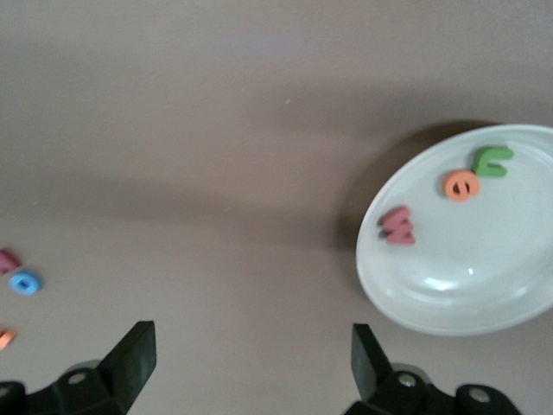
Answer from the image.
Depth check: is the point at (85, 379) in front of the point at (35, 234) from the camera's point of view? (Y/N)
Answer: Y
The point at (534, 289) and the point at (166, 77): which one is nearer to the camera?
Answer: the point at (166, 77)
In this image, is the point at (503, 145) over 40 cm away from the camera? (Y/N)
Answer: N
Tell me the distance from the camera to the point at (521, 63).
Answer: roughly 23.1 cm
